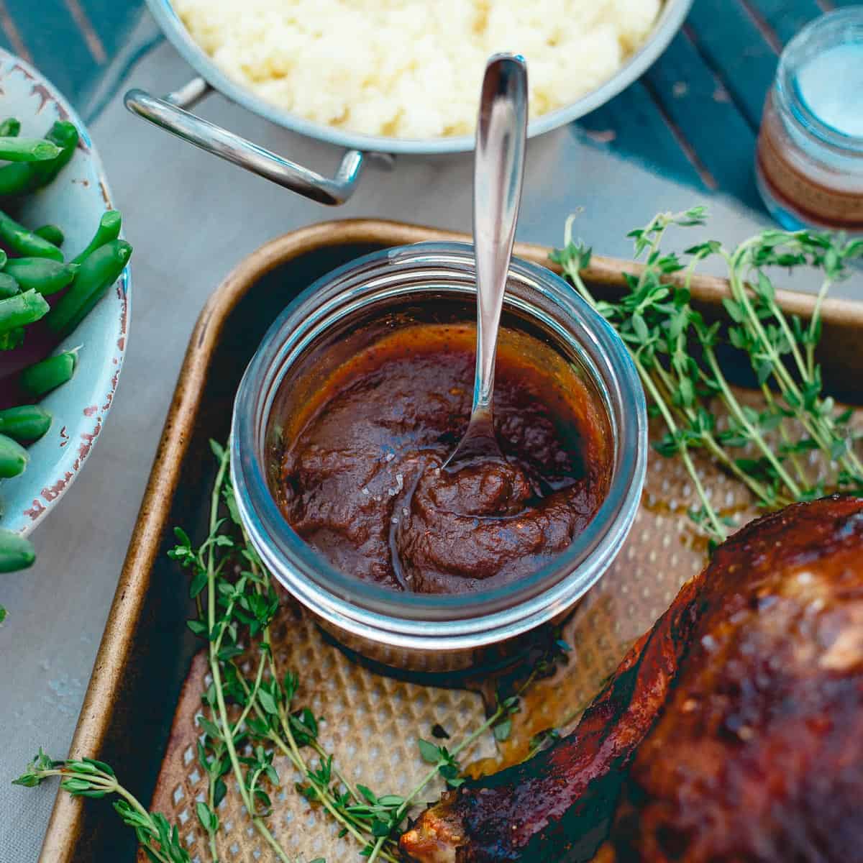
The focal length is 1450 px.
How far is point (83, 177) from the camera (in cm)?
35.5
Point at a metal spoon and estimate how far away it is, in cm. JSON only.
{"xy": [495, 230], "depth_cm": 30.0}
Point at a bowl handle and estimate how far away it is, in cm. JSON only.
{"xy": [241, 147], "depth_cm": 34.8}
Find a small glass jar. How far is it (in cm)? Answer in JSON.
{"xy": [349, 332], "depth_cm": 34.4}
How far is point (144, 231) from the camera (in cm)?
41.6
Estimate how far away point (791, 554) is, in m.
0.294
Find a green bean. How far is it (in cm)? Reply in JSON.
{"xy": [90, 285], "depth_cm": 34.1}
